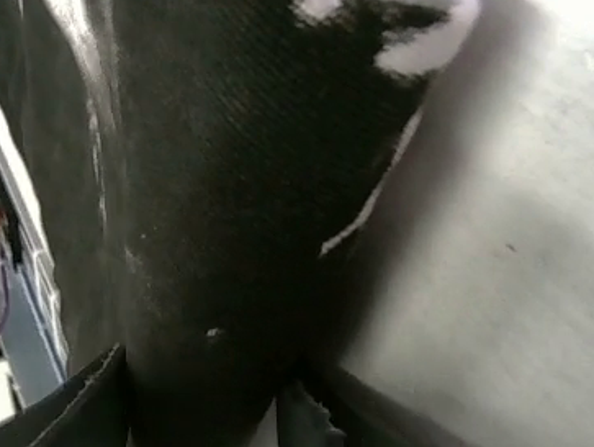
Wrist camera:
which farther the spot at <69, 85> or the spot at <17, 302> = spot at <17, 302>
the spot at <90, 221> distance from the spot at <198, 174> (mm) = 119
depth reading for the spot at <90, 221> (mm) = 194
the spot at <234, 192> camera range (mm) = 85
